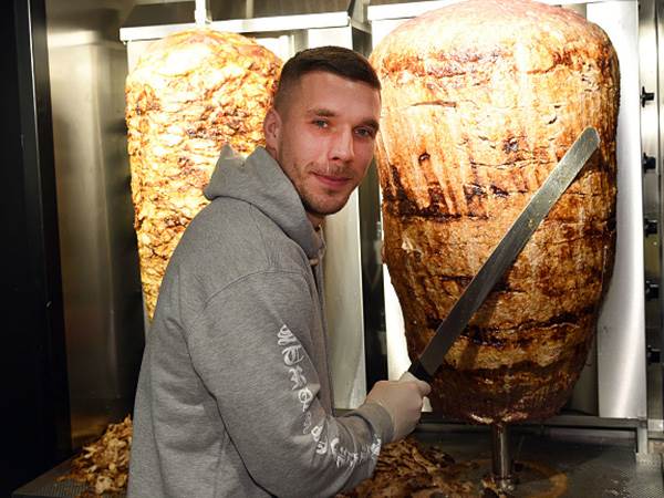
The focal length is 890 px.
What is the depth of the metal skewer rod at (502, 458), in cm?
250.0
